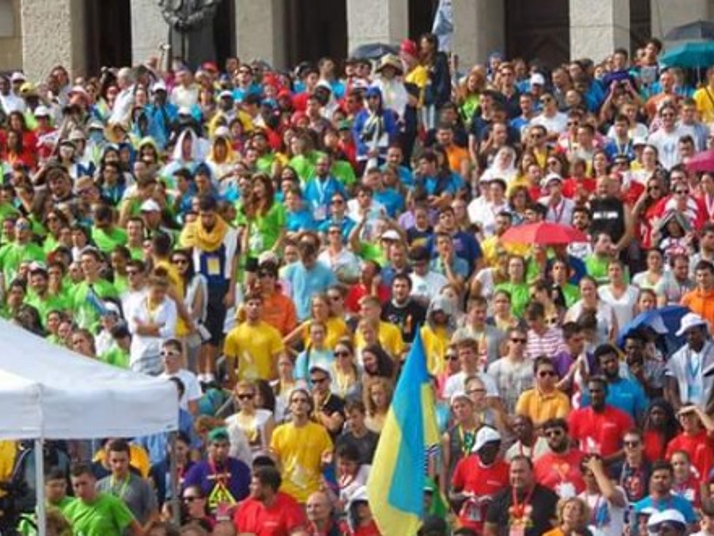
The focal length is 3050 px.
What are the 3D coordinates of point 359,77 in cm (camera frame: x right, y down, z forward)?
(3, -208, 3335)

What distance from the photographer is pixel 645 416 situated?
22302 millimetres

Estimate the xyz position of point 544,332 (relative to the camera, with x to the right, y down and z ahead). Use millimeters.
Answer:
(1465, 501, 23886)

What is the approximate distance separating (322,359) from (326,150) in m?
6.11

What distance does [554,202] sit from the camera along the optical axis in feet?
88.4

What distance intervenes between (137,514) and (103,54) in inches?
1199

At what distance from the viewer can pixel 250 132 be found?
30.9m

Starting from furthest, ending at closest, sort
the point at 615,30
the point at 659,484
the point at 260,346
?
the point at 615,30
the point at 260,346
the point at 659,484

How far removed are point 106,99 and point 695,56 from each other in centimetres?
684

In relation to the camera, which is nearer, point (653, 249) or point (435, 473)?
point (435, 473)

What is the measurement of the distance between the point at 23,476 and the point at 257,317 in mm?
4480

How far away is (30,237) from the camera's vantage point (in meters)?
27.9

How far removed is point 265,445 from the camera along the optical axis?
886 inches

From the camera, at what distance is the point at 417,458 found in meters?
18.8

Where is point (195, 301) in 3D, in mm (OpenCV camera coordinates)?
(-1395, 287, 26356)

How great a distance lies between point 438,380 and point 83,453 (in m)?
2.79

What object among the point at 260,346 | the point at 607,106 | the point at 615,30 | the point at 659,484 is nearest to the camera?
the point at 659,484

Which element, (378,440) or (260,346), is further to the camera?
(260,346)

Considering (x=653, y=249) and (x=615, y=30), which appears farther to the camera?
(x=615, y=30)

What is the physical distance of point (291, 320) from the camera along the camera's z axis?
84.3 ft

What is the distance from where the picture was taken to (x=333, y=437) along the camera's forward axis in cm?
2261

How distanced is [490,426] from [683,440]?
152 centimetres

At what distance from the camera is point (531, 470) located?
20.6m
